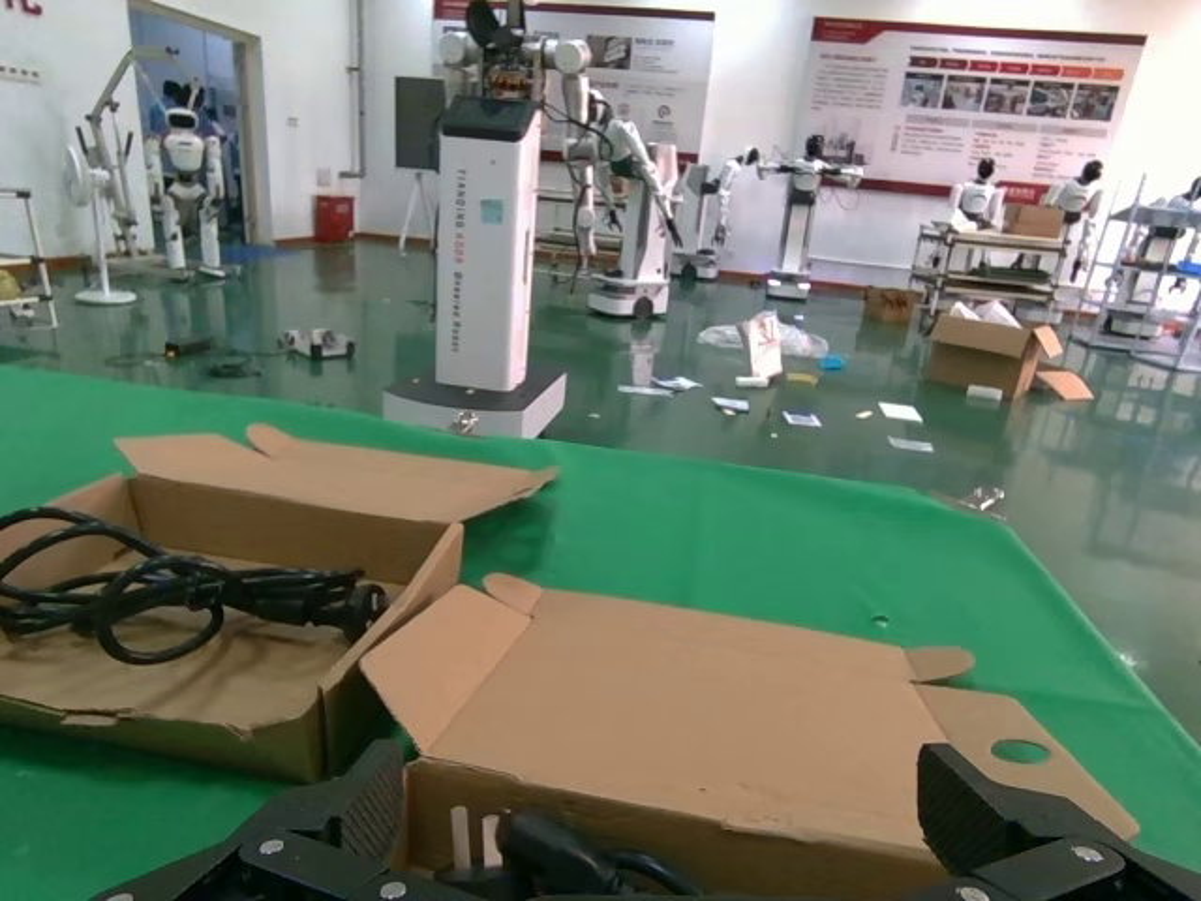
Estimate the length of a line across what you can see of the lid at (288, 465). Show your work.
Real size ~ 30.5 cm
Edges: (119, 439), (510, 501)
Apparent size = sqrt((510 - 119)**2 + (501 - 439)**2) = 396 px
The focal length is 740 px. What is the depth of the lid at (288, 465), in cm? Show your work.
Distance from the camera = focal length * real size / apparent size = 740 * 30.5 / 396 = 57.0 cm
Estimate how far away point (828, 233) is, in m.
6.56
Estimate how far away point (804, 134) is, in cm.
639.7
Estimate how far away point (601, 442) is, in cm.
306.2
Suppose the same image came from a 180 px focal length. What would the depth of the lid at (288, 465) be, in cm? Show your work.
Distance from the camera = focal length * real size / apparent size = 180 * 30.5 / 396 = 13.9 cm
